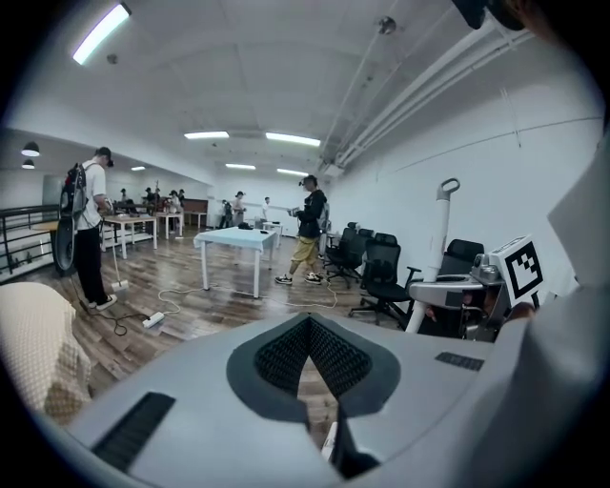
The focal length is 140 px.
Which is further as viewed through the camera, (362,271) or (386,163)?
(362,271)

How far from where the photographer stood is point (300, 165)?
5.55 metres

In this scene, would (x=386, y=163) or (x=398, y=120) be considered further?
(x=386, y=163)

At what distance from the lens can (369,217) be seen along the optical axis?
296.5cm

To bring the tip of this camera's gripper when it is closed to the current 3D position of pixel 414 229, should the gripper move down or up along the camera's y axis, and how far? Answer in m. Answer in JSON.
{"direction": "up", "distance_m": 0.228}

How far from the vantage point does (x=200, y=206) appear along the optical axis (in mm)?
5627

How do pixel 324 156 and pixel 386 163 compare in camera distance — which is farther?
pixel 324 156

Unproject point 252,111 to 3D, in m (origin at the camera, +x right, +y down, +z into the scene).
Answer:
(-1.362, -3.199, 2.692)

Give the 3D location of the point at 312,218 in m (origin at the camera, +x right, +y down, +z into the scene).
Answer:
(0.066, -0.340, 2.081)

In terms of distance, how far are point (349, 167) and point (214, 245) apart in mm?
4777

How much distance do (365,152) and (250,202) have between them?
5.01 metres

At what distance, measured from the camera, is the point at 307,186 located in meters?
2.16

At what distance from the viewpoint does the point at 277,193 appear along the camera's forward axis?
6130 millimetres

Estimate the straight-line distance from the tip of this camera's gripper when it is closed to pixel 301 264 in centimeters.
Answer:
329.8

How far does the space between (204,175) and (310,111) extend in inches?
201.08

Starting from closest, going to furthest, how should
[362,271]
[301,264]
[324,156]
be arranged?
[362,271] < [301,264] < [324,156]

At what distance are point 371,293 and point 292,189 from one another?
18.694 ft

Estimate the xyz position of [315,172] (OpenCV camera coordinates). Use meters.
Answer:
(0.318, -3.028, 5.865)

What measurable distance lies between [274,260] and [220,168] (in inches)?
217.86

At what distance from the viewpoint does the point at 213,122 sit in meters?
2.93

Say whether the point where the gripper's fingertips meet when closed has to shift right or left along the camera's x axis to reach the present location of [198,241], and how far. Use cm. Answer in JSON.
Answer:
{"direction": "left", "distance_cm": 131.2}

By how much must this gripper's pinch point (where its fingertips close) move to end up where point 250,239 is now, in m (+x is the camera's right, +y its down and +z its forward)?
(-0.662, -0.080, 1.468)

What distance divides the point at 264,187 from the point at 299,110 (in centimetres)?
388.5

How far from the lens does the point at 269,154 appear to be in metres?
5.01

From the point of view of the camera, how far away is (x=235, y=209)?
4005mm

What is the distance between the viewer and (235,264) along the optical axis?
269.3 cm

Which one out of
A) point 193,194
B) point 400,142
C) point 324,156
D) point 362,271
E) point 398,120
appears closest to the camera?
point 398,120
